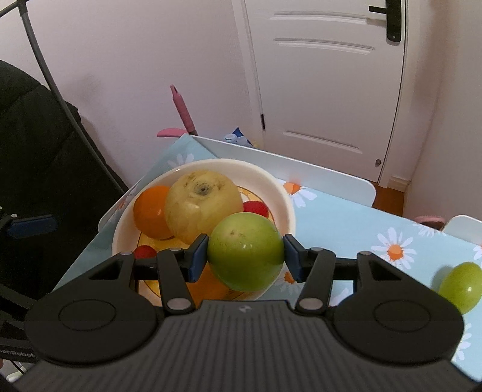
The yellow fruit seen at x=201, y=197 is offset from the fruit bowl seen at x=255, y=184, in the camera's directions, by 4.7 cm to the left, 1.1 cm down and 8.6 cm back.
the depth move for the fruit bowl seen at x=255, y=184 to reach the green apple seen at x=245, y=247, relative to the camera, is closer
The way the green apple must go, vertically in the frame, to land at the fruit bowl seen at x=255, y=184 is up.
